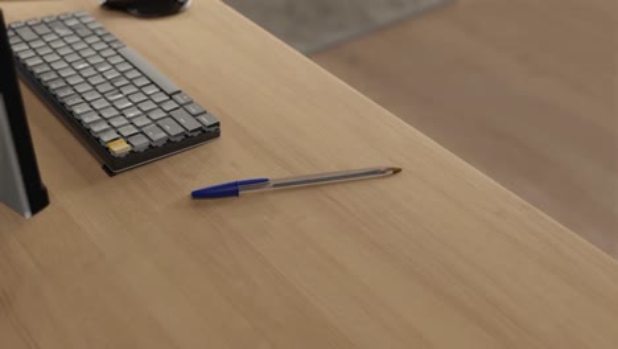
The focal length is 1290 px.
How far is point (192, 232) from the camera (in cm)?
89.3
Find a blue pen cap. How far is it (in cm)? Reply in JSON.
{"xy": [225, 189], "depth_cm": 92.3}
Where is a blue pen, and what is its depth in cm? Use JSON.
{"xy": [292, 183], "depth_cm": 93.3}
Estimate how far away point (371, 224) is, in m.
0.90
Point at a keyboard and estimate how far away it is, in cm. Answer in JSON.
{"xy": [106, 90], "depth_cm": 99.9}
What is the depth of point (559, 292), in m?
0.85
